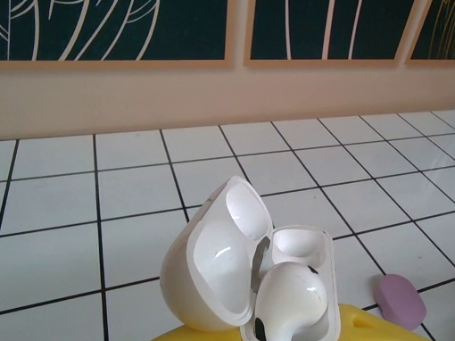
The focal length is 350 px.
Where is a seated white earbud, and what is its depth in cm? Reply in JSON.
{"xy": [292, 293], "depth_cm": 7.2}
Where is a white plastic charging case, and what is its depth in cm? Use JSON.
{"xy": [206, 267], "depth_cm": 7.3}
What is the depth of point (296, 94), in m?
0.66
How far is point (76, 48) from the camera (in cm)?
47.2
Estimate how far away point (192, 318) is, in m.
0.07
